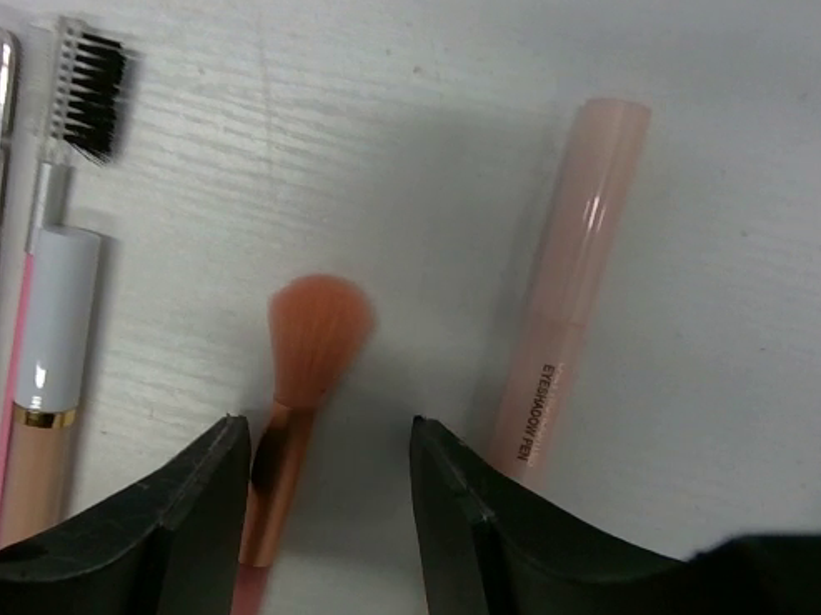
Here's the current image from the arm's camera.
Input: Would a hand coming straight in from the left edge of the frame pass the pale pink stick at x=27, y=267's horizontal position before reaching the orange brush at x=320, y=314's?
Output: yes
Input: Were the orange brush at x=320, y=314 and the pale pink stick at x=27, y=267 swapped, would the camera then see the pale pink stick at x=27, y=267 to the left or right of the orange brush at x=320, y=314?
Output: right
